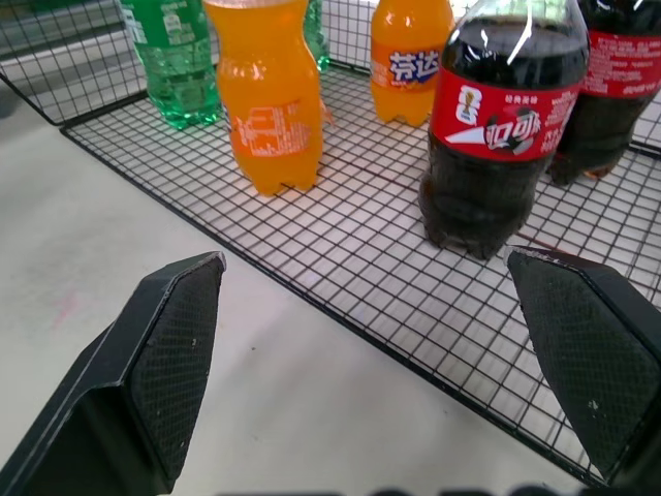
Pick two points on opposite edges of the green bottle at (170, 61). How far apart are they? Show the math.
True span ~ 5.6 cm
Endpoints: (144, 66), (209, 54)
Span in pixels = sqrt((209 - 144)**2 + (66 - 54)**2) = 66 px
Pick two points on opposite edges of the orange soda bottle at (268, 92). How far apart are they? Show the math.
True span ~ 6.2 cm
Endpoints: (223, 100), (319, 85)
Span in pixels = sqrt((319 - 223)**2 + (100 - 85)**2) = 97 px
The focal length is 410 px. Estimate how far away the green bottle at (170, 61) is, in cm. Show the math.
Distance from the camera = focal length * true span / span in pixels = 410 * 5.6 / 66 = 34.8 cm
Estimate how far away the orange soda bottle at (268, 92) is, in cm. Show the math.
Distance from the camera = focal length * true span / span in pixels = 410 * 6.2 / 97 = 26.2 cm
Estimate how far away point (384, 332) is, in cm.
21.0
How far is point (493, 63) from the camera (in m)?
0.181
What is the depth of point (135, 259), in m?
0.255
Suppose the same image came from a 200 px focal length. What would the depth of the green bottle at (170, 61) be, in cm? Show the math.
Distance from the camera = focal length * true span / span in pixels = 200 * 5.6 / 66 = 17.0 cm
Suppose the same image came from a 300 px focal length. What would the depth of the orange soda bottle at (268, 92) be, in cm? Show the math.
Distance from the camera = focal length * true span / span in pixels = 300 * 6.2 / 97 = 19.2 cm
